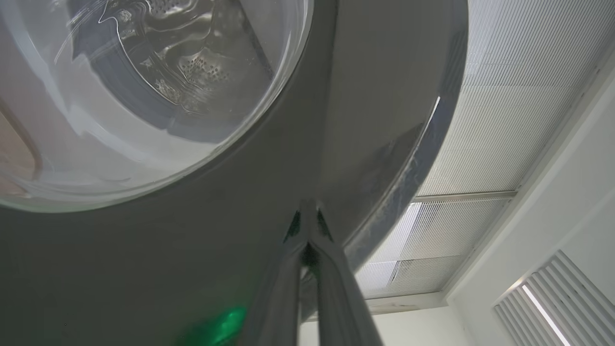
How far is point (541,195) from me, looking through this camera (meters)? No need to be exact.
1.63 m
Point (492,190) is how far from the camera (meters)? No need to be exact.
1.75 m
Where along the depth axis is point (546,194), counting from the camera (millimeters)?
1598 mm
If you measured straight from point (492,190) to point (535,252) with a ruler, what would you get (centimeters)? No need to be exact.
55 cm
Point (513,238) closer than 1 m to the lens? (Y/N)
N
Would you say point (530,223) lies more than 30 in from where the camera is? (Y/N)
Y
